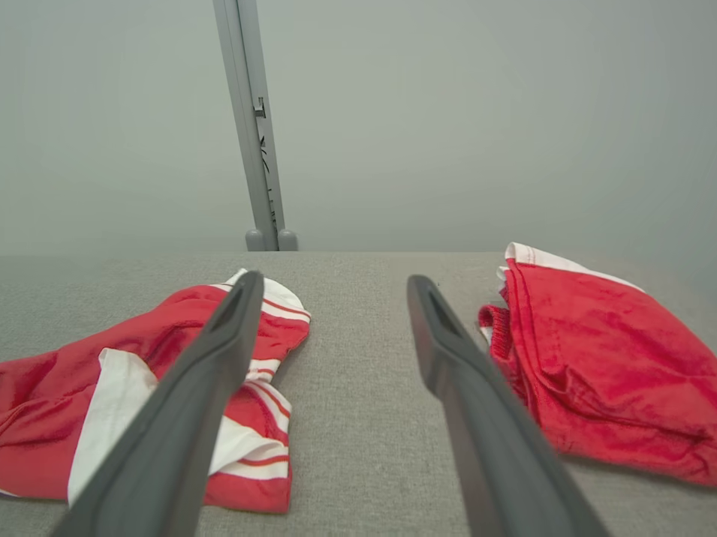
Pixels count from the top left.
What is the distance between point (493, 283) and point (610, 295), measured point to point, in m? 0.111 m.
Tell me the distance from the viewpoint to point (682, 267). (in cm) 74.9 cm.
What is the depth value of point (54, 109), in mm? 631 mm.
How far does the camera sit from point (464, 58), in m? 0.564 m.
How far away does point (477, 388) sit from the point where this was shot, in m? 0.073 m.
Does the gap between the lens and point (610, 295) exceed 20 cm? Yes.
